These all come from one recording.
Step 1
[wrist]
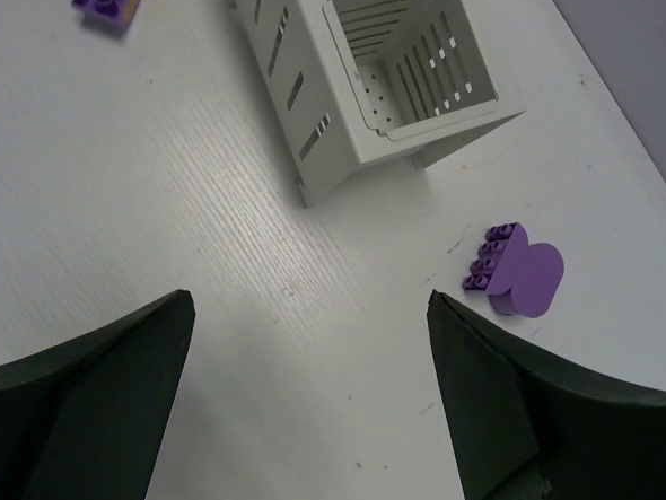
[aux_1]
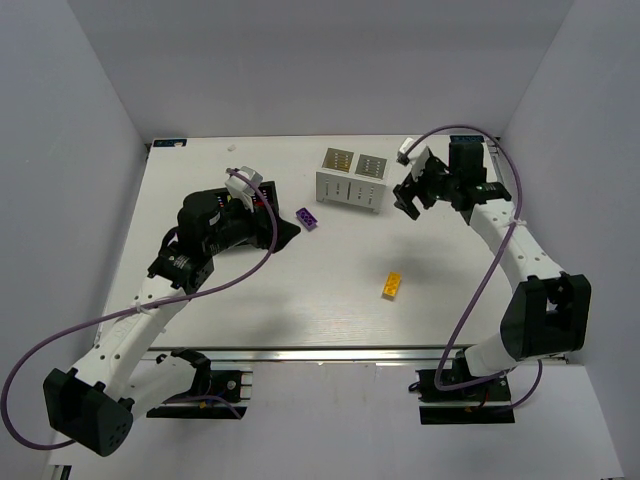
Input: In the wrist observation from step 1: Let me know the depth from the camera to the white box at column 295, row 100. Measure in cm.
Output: 27.4 centimetres.
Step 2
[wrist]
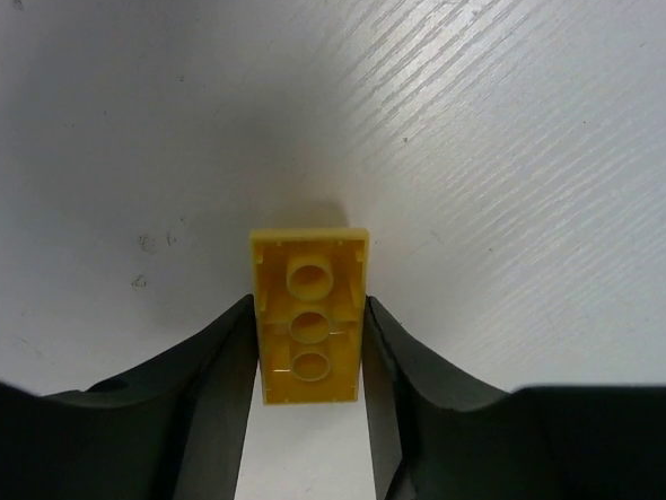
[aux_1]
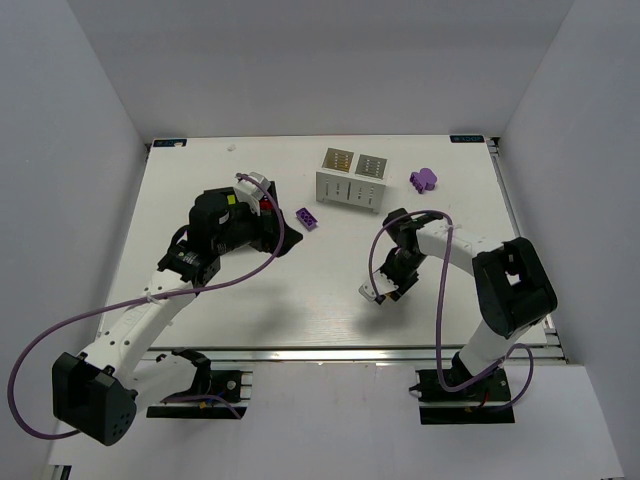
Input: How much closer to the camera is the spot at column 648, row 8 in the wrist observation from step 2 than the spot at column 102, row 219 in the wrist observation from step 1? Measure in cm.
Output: 19.2 centimetres.
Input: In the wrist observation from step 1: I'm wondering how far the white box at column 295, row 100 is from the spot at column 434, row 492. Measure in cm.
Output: 31.5 centimetres.
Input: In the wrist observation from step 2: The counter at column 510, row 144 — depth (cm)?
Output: 13.2 centimetres.
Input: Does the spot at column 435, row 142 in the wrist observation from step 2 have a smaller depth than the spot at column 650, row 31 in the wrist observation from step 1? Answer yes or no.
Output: Yes.
